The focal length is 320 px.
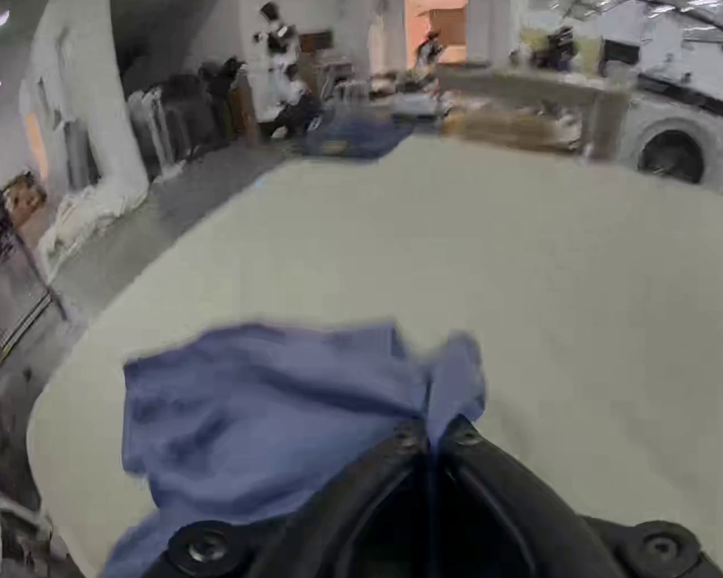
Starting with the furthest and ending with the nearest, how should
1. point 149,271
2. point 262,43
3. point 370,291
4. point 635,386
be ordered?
point 262,43 → point 149,271 → point 370,291 → point 635,386

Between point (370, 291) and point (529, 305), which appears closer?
point (529, 305)

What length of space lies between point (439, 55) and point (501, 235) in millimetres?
3318

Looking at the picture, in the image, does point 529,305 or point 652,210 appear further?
point 652,210

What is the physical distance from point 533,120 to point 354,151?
1.393 m

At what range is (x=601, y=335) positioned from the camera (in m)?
0.286

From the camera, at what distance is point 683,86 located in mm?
606

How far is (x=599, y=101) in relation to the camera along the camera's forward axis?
0.959m

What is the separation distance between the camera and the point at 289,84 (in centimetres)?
297.7

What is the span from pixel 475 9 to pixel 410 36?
1.328 meters

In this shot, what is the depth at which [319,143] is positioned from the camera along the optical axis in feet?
2.633

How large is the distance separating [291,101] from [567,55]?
272.2 cm

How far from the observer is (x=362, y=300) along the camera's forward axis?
391 millimetres

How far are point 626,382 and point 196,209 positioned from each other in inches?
104.91

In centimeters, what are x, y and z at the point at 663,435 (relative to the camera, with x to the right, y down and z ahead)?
(27.1, 14.6, 18.5)

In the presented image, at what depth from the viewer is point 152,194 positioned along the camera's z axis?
9.533 feet

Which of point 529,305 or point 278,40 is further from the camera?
point 278,40

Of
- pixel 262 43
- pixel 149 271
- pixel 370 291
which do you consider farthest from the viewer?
pixel 262 43

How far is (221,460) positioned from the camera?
191 mm

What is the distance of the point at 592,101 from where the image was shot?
3.211ft

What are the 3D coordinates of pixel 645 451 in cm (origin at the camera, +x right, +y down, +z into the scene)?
(24.3, 15.4, 18.3)

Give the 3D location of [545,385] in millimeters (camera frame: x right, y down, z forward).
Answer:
(172, 96, 264)

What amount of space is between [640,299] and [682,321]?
70 millimetres
